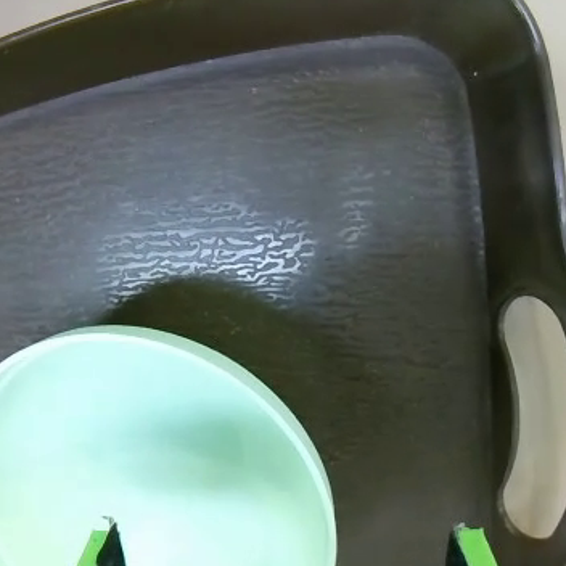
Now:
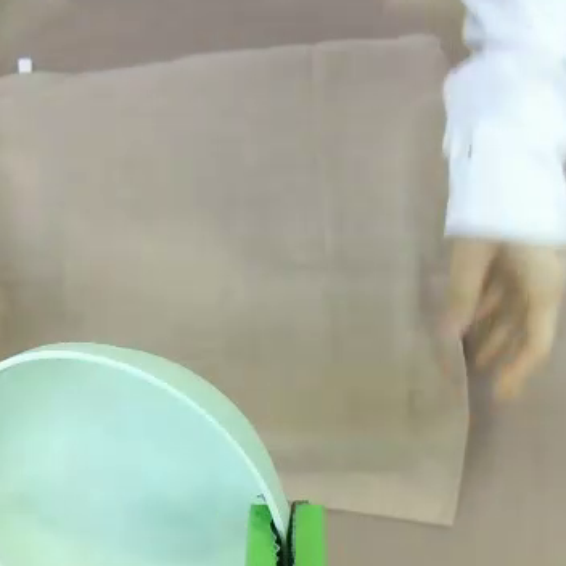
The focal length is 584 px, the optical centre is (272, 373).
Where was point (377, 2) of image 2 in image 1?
out of view
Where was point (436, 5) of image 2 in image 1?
out of view
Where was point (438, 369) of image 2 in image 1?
out of view
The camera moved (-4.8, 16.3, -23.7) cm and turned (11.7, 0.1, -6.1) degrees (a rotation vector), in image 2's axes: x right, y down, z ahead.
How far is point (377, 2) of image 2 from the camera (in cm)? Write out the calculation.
Same point in image 1: out of view, so can't triangulate
Depth by eye ~ 40.2 cm
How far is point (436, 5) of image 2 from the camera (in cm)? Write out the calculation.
Same point in image 1: out of view, so can't triangulate
Depth by eye ~ 39.6 cm
